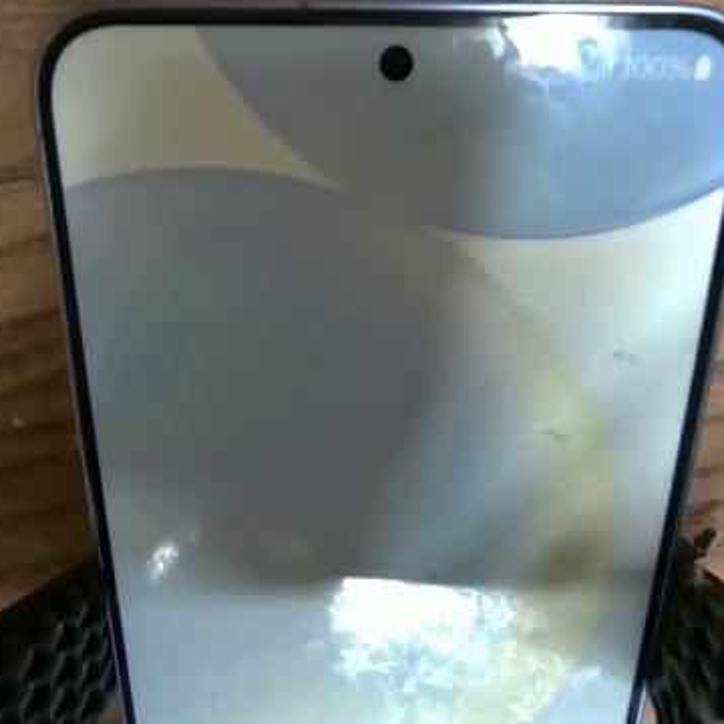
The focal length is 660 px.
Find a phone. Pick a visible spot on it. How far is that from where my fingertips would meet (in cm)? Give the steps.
Where the fingertips would meet: pixel (351, 594), depth: about 9.5 cm
Phone: pixel (397, 363), depth: about 7.5 cm
Forward = object depth - fingertip depth = 7.5 - 9.5 = -2.0 cm
Right of the fingertips: about 0.5 cm
Down from the fingertips: about -3.4 cm
Distance = sqrt(forward^2 + right^2 + down^2) = sqrt((-2.0)^2 + 0.5^2 + (-3.4)^2) = 4.0 cm
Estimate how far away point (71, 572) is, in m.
0.08
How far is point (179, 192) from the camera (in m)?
0.07
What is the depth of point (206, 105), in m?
0.07
